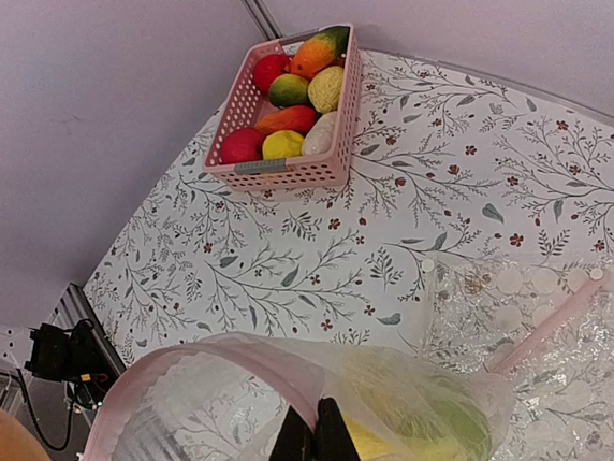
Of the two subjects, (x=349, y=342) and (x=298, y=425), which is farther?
(x=349, y=342)

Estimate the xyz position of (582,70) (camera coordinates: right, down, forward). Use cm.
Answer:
(38.1, -22.0, 37.2)

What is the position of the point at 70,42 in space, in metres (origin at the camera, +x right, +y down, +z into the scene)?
(-0.415, -0.327, 0.489)

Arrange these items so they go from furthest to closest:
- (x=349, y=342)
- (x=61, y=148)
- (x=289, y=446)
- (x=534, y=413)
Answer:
(x=61, y=148) → (x=349, y=342) → (x=534, y=413) → (x=289, y=446)

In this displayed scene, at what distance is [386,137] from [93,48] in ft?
1.764

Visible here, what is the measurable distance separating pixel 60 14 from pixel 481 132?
2.310ft

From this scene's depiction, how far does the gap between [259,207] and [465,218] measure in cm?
29.9

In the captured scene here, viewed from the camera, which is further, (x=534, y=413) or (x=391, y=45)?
(x=391, y=45)

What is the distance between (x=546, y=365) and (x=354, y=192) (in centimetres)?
32.9

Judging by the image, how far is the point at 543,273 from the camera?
0.350 metres

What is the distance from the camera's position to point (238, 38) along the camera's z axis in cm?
73.9

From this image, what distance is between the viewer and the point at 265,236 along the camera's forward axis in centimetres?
52.6

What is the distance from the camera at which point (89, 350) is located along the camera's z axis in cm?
52.9

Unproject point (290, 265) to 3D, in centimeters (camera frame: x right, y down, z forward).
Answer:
(-2.2, 4.7, 48.8)

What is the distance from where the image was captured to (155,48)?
61.6 cm

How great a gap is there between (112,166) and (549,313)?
76.4 centimetres

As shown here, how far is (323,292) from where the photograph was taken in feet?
1.483

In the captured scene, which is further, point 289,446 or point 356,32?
point 356,32

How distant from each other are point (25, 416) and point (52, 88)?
693mm

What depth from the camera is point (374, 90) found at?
0.570m

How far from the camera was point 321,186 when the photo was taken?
1.718ft

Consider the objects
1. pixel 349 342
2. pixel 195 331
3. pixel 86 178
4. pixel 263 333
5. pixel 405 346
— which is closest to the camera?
pixel 405 346

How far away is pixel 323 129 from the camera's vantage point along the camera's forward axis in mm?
481
